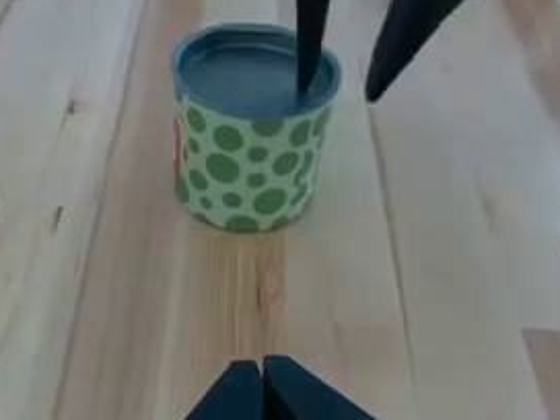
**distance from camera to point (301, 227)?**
Close to 27.7 cm.

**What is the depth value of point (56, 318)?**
Roughly 22.7 cm from the viewpoint.

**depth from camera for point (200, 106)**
It's 23.9 cm away.

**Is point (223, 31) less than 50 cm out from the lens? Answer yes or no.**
yes

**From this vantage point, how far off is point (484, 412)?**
Roughly 22.3 cm.

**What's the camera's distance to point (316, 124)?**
Point (316, 124) sits about 24.9 cm away.

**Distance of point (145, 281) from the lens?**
The depth is 24.5 cm.

